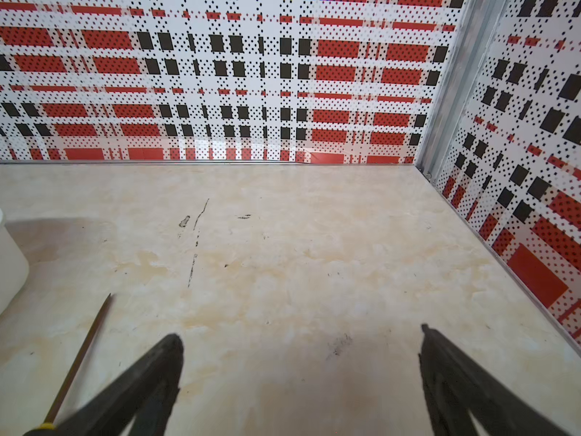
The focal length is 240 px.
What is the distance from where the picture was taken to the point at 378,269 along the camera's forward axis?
0.272 m

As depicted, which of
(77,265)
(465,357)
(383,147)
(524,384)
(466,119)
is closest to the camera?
(465,357)

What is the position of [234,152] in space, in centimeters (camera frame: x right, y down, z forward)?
(-10.8, -12.1, 48.0)

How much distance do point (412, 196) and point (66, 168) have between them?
2.077 feet

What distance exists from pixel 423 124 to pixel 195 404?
0.518 metres

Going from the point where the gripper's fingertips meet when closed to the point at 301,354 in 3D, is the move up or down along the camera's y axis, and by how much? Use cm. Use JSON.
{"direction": "down", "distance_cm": 5.7}

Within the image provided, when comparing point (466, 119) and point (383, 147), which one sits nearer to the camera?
point (466, 119)

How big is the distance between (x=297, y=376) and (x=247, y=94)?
0.401 m

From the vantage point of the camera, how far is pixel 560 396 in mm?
180

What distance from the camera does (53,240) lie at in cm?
30.9

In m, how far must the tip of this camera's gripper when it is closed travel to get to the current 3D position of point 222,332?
0.144

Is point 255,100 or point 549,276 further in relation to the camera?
point 255,100

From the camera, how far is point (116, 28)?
1.200 feet

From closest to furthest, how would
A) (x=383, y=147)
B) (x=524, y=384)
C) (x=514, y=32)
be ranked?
(x=524, y=384), (x=514, y=32), (x=383, y=147)

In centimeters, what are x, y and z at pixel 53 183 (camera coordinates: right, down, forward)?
(-40.8, -5.6, 43.1)

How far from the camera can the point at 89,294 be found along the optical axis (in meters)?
0.248

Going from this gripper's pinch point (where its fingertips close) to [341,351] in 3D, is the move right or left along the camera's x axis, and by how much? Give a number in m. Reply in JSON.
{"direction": "right", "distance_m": 0.042}

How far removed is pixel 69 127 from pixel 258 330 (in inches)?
19.10

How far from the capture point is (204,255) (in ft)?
0.947

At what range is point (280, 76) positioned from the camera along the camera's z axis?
411 millimetres

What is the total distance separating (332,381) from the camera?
190 mm

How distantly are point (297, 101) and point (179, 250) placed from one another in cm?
30.6

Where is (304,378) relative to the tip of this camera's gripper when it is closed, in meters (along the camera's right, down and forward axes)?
(0.009, 0.067, 0.095)

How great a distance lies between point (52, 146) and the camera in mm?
455

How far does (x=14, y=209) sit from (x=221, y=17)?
40.6 centimetres

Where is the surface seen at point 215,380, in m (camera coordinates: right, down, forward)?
(-0.057, 0.116, 0.192)

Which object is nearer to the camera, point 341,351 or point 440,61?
point 341,351
